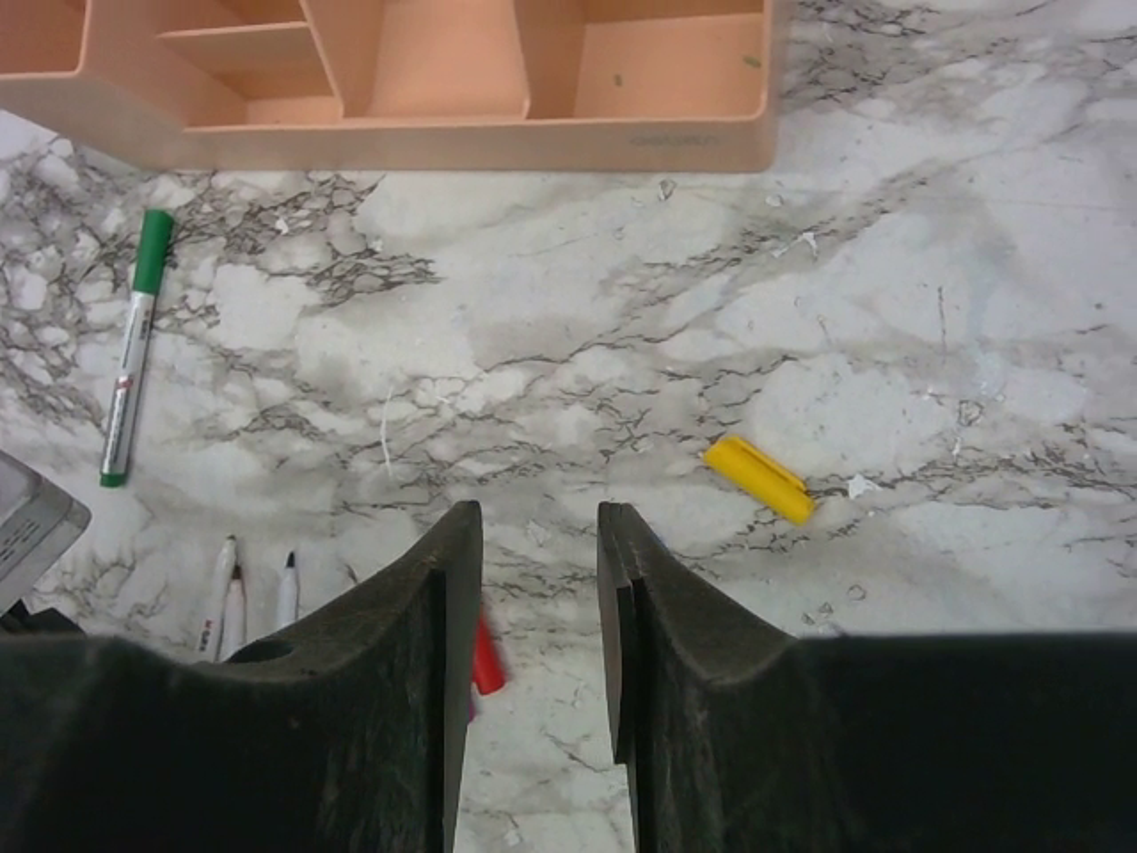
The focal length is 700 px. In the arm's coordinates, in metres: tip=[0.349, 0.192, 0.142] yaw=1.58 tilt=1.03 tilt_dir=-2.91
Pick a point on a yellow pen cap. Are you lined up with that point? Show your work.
Yellow pen cap: at (732, 457)
Going straight down, the gripper lands at: (660, 510)
Error right in the image: about 0.028 m
Error up in the image: about 0.019 m
Image right, in the arm's axes = (cos(yaw), sin(yaw)) = (cos(1.58), sin(1.58)) = (-0.009, 1.000)
Image up, in the arm's axes = (-sin(yaw), cos(yaw)) = (-1.000, -0.009)
Move = error right * image right + error up * image up = 0.028 * (-0.009, 1.000) + 0.019 * (-1.000, -0.009) = (-0.019, 0.028) m
Goal = tip + move = (0.349, 0.192) + (-0.019, 0.028) = (0.330, 0.220) m
Distance to move = sqrt((-0.019)^2 + 0.028^2) = 0.034 m
Lined up (within 0.02 m)? 0.034 >= 0.02, so no
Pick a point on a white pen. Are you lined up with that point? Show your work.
White pen: at (226, 560)
Going straight down, the gripper lands at: (660, 510)
Error right in the image: about -0.209 m
Error up in the image: about -0.023 m
Image right, in the arm's axes = (cos(yaw), sin(yaw)) = (cos(1.58), sin(1.58)) = (-0.009, 1.000)
Image up, in the arm's axes = (-sin(yaw), cos(yaw)) = (-1.000, -0.009)
Move = error right * image right + error up * image up = -0.209 * (-0.009, 1.000) + (-0.023) * (-1.000, -0.009) = (0.025, -0.209) m
Goal = tip + move = (0.349, 0.192) + (0.025, -0.209) = (0.374, -0.017) m
Distance to move = sqrt(0.025^2 + (-0.209)^2) = 0.210 m
Lined up (within 0.02 m)? 0.210 >= 0.02, so no
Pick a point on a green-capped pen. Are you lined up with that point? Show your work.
Green-capped pen: at (160, 223)
Going straight down, the gripper lands at: (660, 510)
Error right in the image: about -0.246 m
Error up in the image: about 0.143 m
Image right, in the arm's axes = (cos(yaw), sin(yaw)) = (cos(1.58), sin(1.58)) = (-0.009, 1.000)
Image up, in the arm's axes = (-sin(yaw), cos(yaw)) = (-1.000, -0.009)
Move = error right * image right + error up * image up = -0.246 * (-0.009, 1.000) + 0.143 * (-1.000, -0.009) = (-0.141, -0.247) m
Goal = tip + move = (0.349, 0.192) + (-0.141, -0.247) = (0.208, -0.055) m
Distance to move = sqrt((-0.141)^2 + (-0.247)^2) = 0.284 m
Lined up (within 0.02 m)? 0.284 >= 0.02, so no
